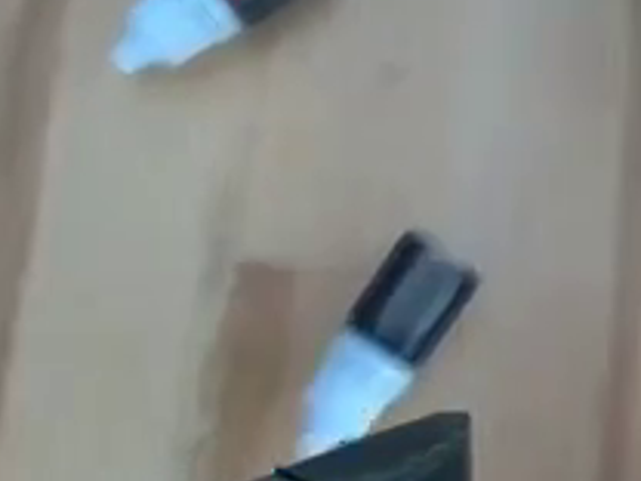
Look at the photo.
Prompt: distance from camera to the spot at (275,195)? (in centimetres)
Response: 21.7 centimetres.

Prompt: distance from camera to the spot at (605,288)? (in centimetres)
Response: 20.5 centimetres.

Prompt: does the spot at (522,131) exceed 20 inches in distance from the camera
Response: No.

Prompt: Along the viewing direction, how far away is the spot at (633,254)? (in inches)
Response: 8.1 inches.

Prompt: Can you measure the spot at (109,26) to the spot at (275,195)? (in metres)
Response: 0.051 metres.

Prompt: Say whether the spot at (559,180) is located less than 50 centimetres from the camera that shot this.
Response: Yes.

